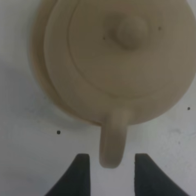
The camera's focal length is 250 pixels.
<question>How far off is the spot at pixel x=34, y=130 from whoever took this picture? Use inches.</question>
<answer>Roughly 7.9 in.</answer>
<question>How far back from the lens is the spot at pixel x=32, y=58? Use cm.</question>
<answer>Approximately 19.1 cm.</answer>
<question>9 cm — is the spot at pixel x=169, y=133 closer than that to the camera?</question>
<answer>No.</answer>
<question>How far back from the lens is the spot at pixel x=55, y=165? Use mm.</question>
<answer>About 207 mm.</answer>
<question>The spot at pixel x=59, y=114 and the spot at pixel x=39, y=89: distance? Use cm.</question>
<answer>Roughly 2.5 cm in a straight line.</answer>
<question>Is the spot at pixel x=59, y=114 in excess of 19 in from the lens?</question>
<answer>No.</answer>
